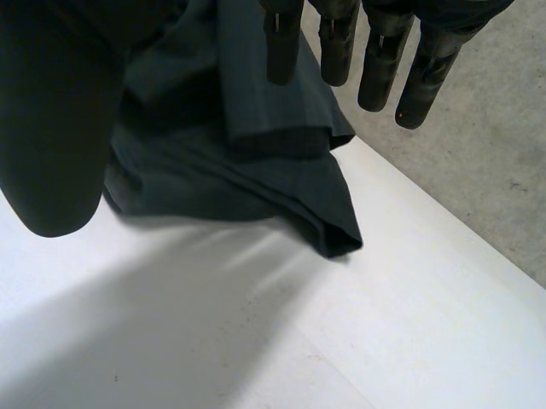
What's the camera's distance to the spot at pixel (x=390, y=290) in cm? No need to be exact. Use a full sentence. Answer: From where the picture was taken, the spot at pixel (x=390, y=290) is about 33 cm away.
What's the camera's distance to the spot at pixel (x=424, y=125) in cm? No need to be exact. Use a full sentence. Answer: From where the picture was taken, the spot at pixel (x=424, y=125) is about 64 cm away.
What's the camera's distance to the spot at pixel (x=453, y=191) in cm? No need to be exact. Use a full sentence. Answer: From where the picture was taken, the spot at pixel (x=453, y=191) is about 64 cm away.
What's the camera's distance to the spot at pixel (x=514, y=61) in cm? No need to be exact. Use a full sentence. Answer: From where the picture was taken, the spot at pixel (x=514, y=61) is about 55 cm away.
